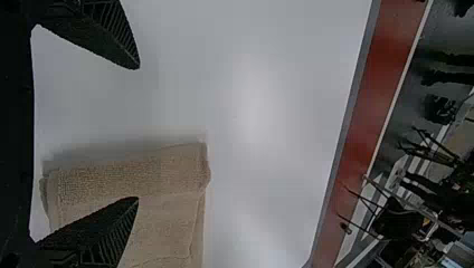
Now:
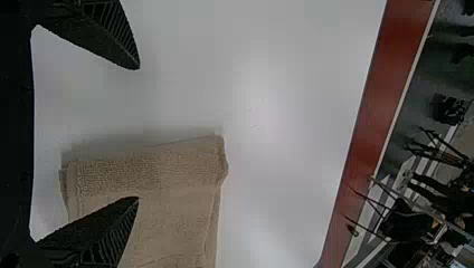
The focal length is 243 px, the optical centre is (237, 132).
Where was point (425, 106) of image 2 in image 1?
[417, 106]
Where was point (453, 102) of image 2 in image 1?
[445, 102]
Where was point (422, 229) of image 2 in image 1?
[413, 227]
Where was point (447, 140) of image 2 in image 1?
[439, 139]
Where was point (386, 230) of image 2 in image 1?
[378, 228]
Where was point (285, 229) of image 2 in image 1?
[273, 230]
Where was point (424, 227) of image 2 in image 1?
[415, 224]
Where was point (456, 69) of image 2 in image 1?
[448, 70]
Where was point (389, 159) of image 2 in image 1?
[382, 158]
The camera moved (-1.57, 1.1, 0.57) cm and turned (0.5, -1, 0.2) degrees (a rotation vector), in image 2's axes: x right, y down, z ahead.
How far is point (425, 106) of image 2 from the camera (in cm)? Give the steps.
Same point in image 1: (417, 106)
Lens distortion: small
Without the rotation = (417, 106) rotated by (-0.5, 1, -0.2) degrees = (423, 107)
Disparity in x = 423 - 425 = -2 px, too small to triangulate
Depth by eye ≈ 314.7 cm
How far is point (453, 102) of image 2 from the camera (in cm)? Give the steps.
Same point in image 1: (445, 102)
Lens distortion: small
Without the rotation = (445, 102) rotated by (-0.5, 1, -0.2) degrees = (452, 103)
Disparity in x = 452 - 453 = -1 px, too small to triangulate
Depth by eye ≈ 355.5 cm
